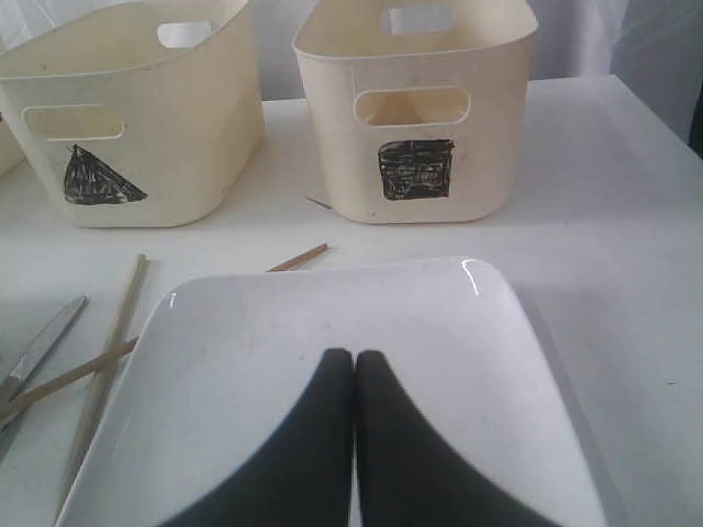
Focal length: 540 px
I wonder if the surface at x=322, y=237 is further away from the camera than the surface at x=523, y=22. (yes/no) yes
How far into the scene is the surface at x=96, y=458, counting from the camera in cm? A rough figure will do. 27 cm
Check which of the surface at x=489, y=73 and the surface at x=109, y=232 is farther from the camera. the surface at x=109, y=232
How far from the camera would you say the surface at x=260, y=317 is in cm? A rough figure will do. 34 cm
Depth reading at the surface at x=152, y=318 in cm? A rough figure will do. 33 cm
